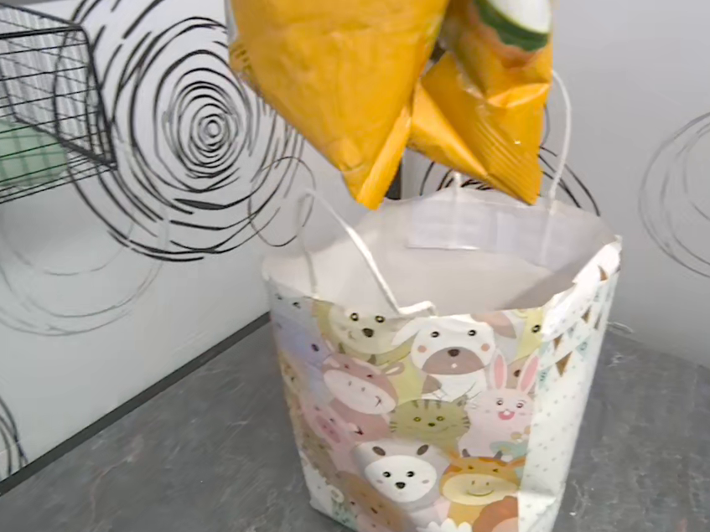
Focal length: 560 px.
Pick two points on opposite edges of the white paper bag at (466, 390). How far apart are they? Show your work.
Actual size ~ 21.9 cm
Endpoints: (275, 343), (581, 419)
Size in pixels = sqrt((581 - 275)**2 + (419 - 343)**2) = 315 px
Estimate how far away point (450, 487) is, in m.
0.41
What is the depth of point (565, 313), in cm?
33.1
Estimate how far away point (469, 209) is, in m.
0.46
